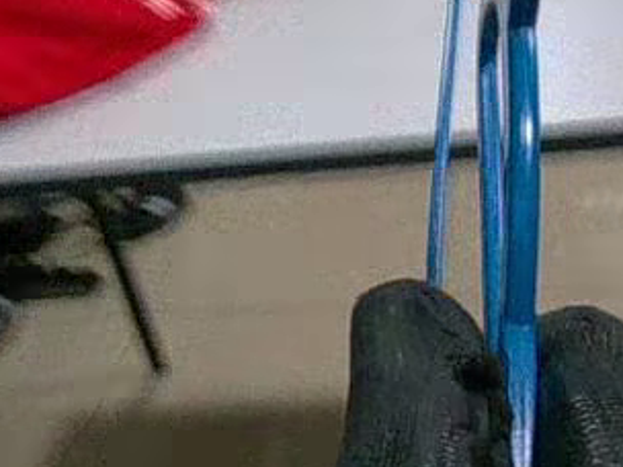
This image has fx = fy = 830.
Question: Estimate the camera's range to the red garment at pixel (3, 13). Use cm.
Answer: 52.0 centimetres

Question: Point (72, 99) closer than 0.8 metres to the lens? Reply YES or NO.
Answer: YES

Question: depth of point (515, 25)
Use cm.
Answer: 9.0 centimetres

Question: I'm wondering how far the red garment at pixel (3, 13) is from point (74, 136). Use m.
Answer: 0.118 metres

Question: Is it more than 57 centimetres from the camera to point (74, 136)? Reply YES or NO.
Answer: NO

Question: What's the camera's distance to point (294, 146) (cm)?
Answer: 39.0 centimetres

